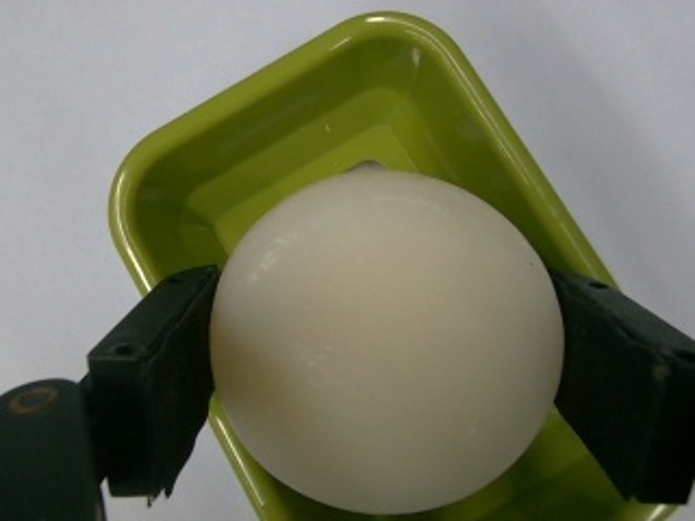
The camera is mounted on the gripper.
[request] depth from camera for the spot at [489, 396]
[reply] 7.4 cm.
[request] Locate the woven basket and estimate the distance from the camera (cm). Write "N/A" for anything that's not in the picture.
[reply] N/A
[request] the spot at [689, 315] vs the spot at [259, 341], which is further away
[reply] The spot at [689, 315].
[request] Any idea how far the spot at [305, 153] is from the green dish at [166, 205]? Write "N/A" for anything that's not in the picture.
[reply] 3.9 cm.
